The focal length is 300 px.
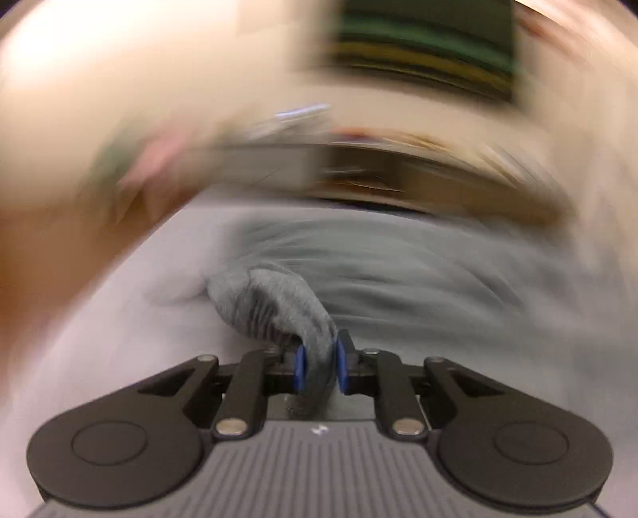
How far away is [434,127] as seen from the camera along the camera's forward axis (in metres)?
1.591

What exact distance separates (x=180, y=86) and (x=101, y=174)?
0.829m

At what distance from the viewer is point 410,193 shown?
4.956 feet

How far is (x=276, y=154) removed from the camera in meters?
1.472

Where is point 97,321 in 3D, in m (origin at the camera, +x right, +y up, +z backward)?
(-0.256, -0.058, -0.263)

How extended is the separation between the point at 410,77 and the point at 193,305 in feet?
5.525

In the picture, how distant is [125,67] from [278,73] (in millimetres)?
1199

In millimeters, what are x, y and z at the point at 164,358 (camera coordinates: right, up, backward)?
(-150, -83, -244)

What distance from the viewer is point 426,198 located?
1499mm

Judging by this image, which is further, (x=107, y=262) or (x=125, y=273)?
(x=107, y=262)

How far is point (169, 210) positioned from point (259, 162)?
62.0 cm

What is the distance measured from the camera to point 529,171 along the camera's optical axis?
1.559m

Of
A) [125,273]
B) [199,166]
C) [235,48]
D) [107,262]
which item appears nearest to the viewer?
[125,273]

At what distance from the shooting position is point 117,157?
5.216ft

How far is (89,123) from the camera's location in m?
1.625

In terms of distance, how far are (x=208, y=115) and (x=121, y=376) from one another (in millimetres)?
1909

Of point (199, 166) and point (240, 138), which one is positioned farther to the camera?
point (199, 166)

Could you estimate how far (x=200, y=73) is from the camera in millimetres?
1480

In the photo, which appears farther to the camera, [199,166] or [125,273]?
[199,166]

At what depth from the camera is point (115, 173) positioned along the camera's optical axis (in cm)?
162.9

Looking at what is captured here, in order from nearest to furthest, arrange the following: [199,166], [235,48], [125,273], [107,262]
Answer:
[125,273] < [107,262] < [235,48] < [199,166]

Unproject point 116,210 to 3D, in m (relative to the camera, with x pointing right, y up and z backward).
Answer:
(-1.312, 0.381, -1.525)

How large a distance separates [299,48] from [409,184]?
1.050 metres
